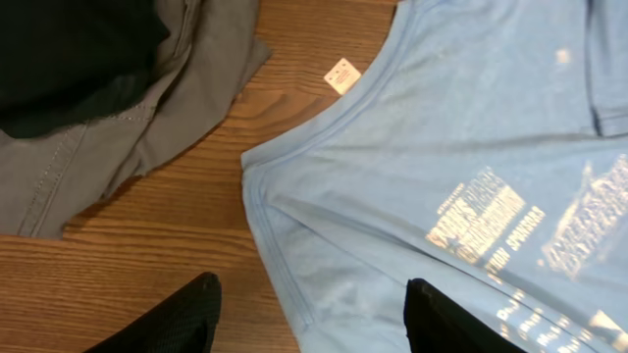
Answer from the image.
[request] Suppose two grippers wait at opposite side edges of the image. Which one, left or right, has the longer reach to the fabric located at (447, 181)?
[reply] Left.
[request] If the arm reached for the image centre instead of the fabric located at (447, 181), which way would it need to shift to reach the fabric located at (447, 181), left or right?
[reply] Right.
